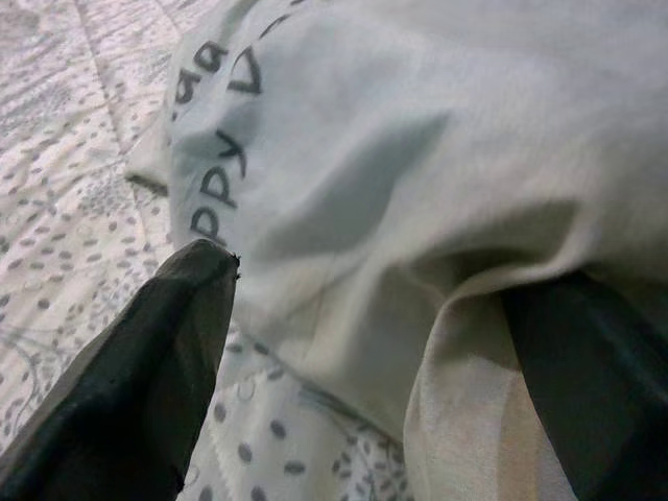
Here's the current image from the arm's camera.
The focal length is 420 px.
[request] Along the viewing direction, how far away is the pillow at <397, 136>? Round it. Tell me briefly.
[reply] About 10 cm from the camera.
[request] Along the viewing direction, how far away is pixel <70, 342>? Round it. Tell me briefly.
[reply] About 21 cm from the camera.
[request] Along the viewing direction, how far away is pixel <373, 94>? Round it. Tell me briefly.
[reply] About 11 cm from the camera.
[request] Along the viewing direction, how far away is pixel <356, 233>? Round it. Tell me briefly.
[reply] About 12 cm from the camera.
[request] Along the viewing direction, how far away is pixel <139, 309>? Round it. Tell me briefly.
[reply] About 7 cm from the camera.
[request] Along the viewing direction, how far away is pixel <326, 328>? Round it. Tell me briefly.
[reply] About 15 cm from the camera.
[request] Estimate the extra distance from the camera to pixel <39, 149> compared with pixel <601, 32>. Round it. Tell me briefly.
[reply] Around 23 cm deeper.
[request] How far apart, point to point, are pixel <326, 328> and pixel <39, 149>? Round it. Tell me briefly.
[reply] Roughly 31 cm in a straight line.
